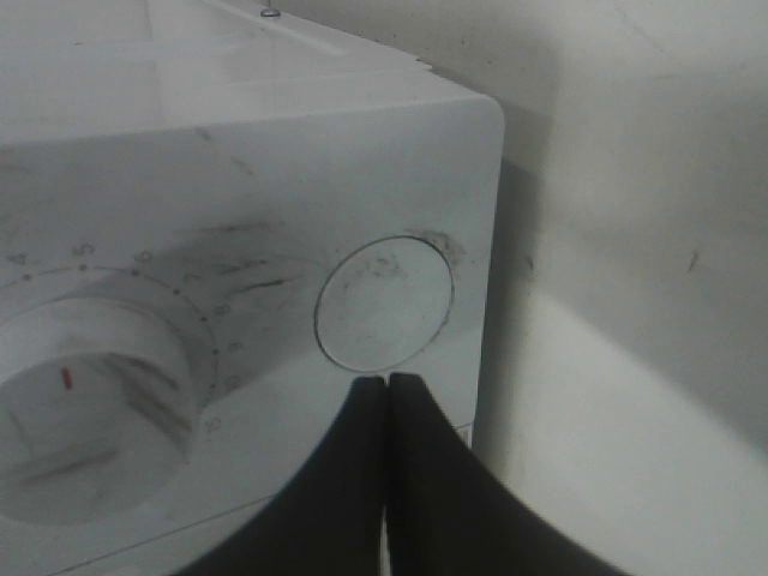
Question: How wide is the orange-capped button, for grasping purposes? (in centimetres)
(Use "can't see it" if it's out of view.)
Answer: can't see it

